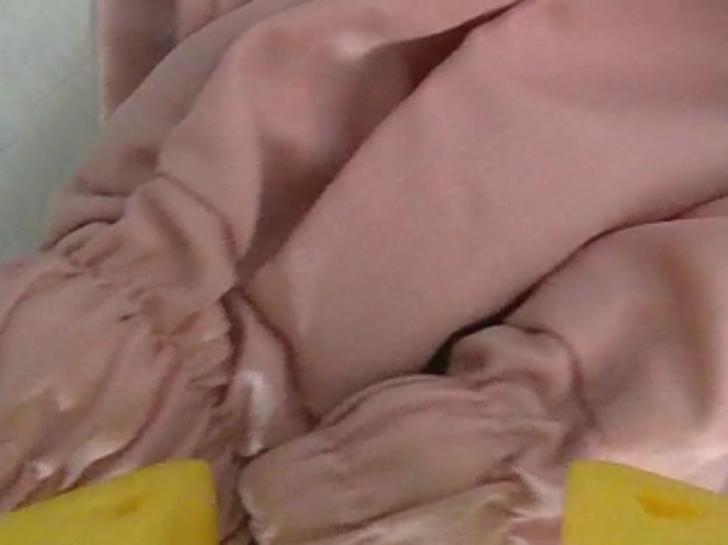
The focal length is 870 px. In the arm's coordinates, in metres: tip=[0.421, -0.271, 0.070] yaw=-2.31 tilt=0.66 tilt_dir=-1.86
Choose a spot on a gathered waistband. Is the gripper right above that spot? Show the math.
Gathered waistband: pixel (21, 375)
Spot straight below the gripper: (351, 476)
Offset right in the image: about -0.031 m
Offset up in the image: about 0.013 m
Image right, in the arm's axes = (cos(yaw), sin(yaw)) = (cos(-2.31), sin(-2.31)) = (-0.674, -0.739)
Image up, in the arm's axes = (-sin(yaw), cos(yaw)) = (0.739, -0.674)
Move = offset right * image right + offset up * image up = -0.031 * (-0.674, -0.739) + 0.013 * (0.739, -0.674) = (0.031, 0.014) m
Target = tip + move = (0.421, -0.271) + (0.031, 0.014) = (0.452, -0.257) m
Length of the move = sqrt(0.031^2 + 0.014^2) = 0.034 m
Lined up (within 0.02 m)? 0.034 >= 0.02, so no
